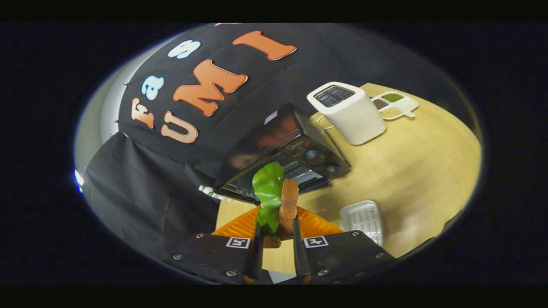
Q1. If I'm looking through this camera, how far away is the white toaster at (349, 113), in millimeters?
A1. 258 mm

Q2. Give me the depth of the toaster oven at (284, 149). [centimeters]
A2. 24.6 cm

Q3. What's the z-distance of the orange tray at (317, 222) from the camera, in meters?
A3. 0.100 m

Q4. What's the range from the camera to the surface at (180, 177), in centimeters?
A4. 108.1 cm

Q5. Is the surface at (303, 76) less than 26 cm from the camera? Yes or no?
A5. no

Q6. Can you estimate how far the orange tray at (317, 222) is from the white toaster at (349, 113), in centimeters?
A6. 26.3 cm

